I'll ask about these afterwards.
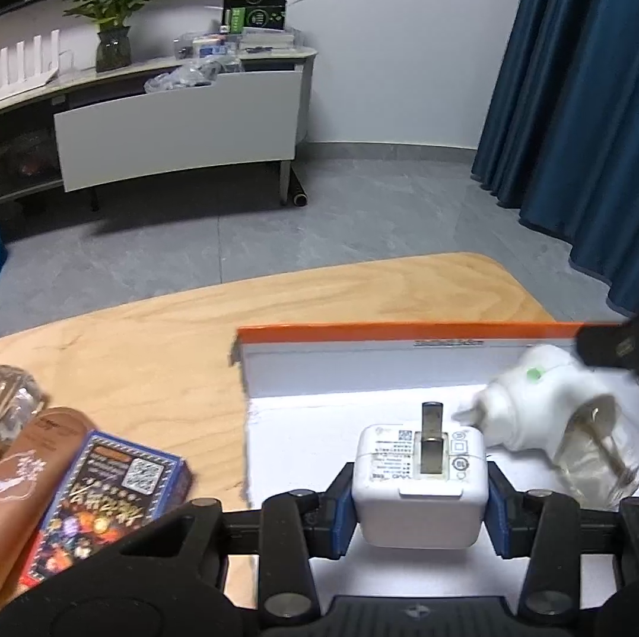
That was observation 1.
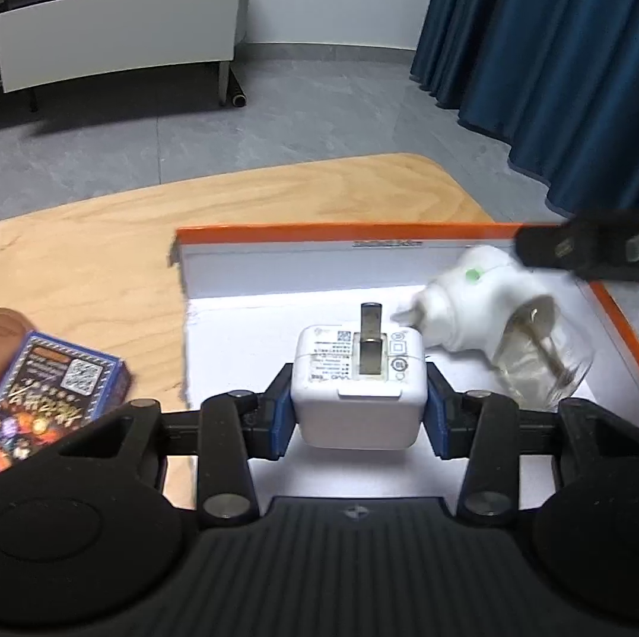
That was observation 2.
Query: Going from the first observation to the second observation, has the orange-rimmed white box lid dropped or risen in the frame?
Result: risen
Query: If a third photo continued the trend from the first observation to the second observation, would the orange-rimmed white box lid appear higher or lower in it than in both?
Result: higher
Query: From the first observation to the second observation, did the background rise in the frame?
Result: yes
